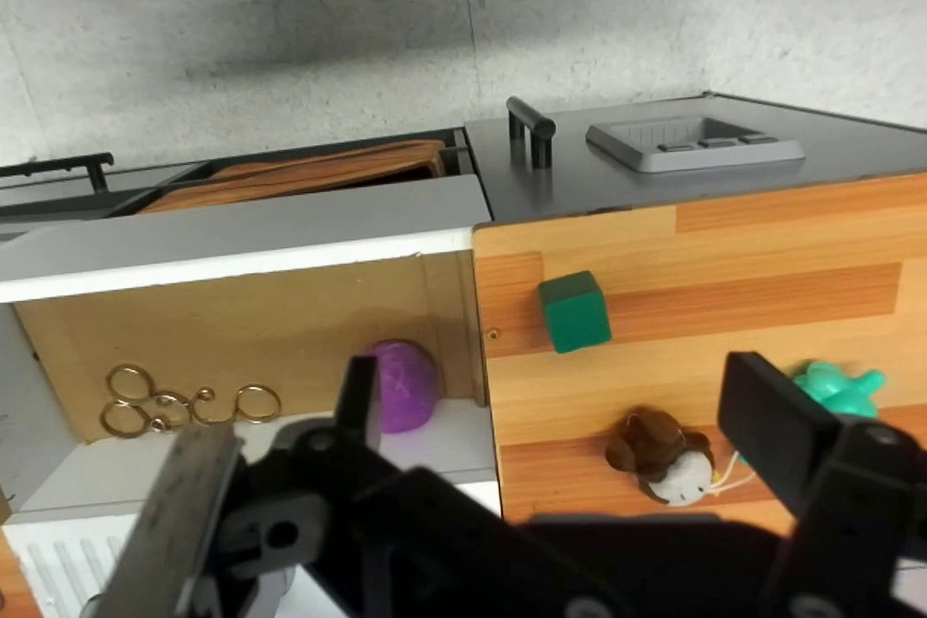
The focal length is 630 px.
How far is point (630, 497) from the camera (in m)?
0.395
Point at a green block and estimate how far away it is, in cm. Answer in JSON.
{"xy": [572, 299], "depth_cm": 32.2}
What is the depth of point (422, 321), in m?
0.460
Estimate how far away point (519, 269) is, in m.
0.343
